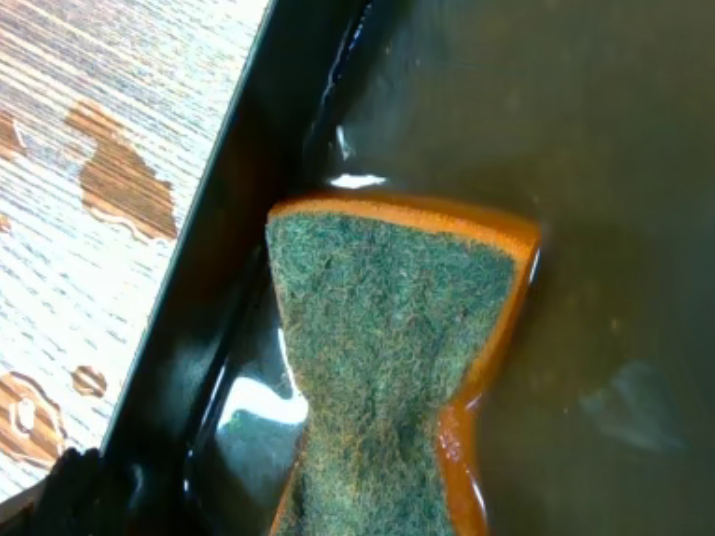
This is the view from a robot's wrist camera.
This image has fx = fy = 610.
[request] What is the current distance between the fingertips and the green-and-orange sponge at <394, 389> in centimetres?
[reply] 2.8 cm
